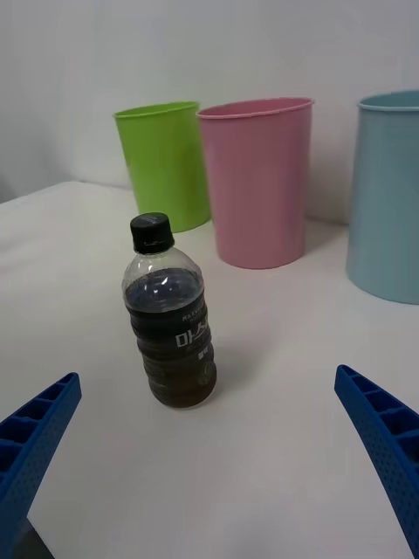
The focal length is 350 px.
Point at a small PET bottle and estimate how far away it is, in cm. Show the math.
Location: (169, 323)
Endpoints: (129, 316), (206, 305)
Span in the image = sqrt((206 - 129)^2 + (316 - 305)^2) = 78 px
True span: about 6.4 cm
Distance from the camera = focal length * true span / span in the image = 350 * 6.4 / 78 = 28.7 cm
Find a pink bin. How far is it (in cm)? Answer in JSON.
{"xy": [256, 180], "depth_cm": 45.1}
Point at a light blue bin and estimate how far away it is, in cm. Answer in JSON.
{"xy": [386, 196], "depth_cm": 37.2}
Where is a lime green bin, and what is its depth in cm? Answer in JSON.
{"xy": [164, 161], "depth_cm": 60.3}
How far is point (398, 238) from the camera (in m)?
0.38
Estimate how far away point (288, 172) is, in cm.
45.1
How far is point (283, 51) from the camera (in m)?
0.54
